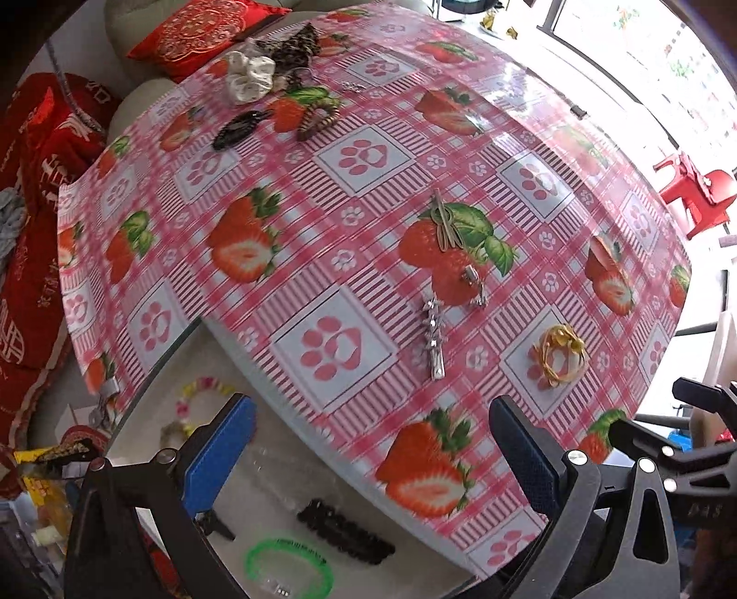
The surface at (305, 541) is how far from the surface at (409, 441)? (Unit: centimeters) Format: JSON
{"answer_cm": 12.3}
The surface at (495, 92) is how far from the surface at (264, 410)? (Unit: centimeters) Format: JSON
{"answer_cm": 43.4}
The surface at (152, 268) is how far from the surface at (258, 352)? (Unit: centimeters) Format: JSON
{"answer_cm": 15.5}
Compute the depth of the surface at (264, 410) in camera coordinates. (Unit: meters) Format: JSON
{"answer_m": 0.190}
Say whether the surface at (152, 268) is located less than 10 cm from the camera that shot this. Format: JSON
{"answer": false}
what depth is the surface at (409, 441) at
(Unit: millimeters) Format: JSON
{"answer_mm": 191}
